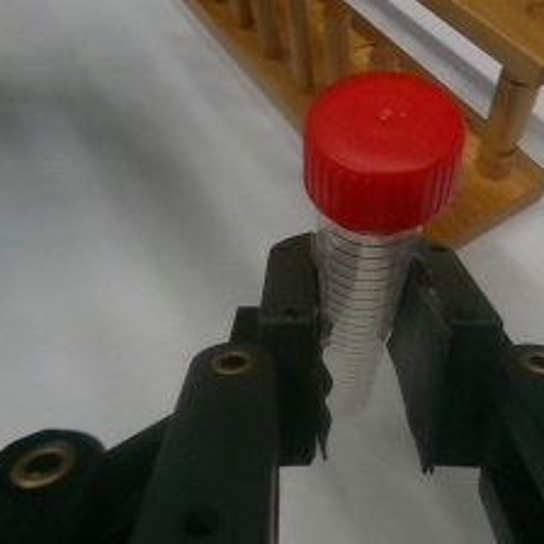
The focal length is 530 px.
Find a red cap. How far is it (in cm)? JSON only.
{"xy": [382, 127], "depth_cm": 5.7}
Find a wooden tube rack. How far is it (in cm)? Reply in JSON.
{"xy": [299, 40], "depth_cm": 22.9}
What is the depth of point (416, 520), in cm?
16.4
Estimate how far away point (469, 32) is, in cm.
16.7
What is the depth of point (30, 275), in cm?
22.2
